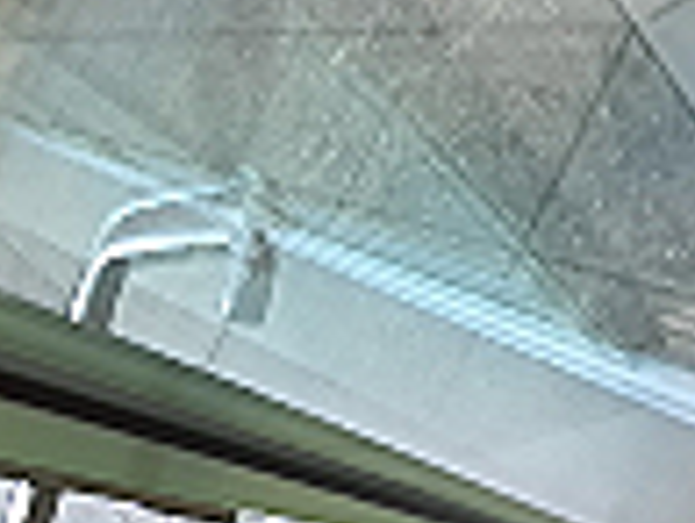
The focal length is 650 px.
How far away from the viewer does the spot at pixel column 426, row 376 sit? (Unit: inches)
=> Close to 52.3 inches.
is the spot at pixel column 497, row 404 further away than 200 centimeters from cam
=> nope
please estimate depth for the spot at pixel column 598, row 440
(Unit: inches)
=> Depth: 43.7 inches.
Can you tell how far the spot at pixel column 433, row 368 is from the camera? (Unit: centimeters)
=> Estimated at 132.3 centimeters.
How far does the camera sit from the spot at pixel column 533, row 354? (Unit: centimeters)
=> Roughly 122.2 centimeters from the viewpoint.
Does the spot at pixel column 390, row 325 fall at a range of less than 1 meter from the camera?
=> nope
